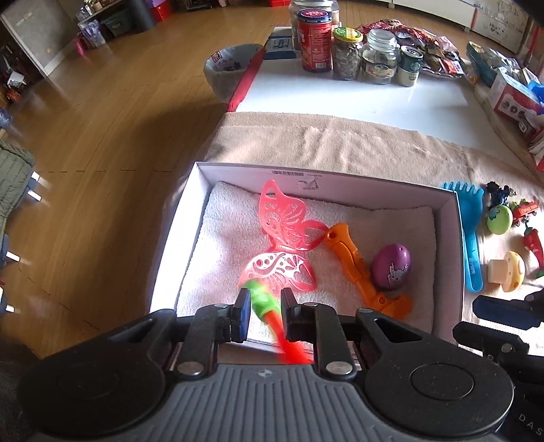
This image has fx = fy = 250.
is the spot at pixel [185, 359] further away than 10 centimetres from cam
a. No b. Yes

a.

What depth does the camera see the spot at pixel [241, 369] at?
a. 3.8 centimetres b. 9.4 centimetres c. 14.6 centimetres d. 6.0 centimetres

d.

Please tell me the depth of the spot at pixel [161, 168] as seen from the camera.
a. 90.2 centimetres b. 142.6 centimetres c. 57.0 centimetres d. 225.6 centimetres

a.

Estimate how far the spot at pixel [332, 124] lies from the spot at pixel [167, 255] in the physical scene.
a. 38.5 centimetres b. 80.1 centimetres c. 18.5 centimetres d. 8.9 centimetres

a.

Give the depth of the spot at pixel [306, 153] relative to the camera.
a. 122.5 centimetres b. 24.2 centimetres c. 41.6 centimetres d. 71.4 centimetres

c.

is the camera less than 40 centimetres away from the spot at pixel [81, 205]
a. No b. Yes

a.

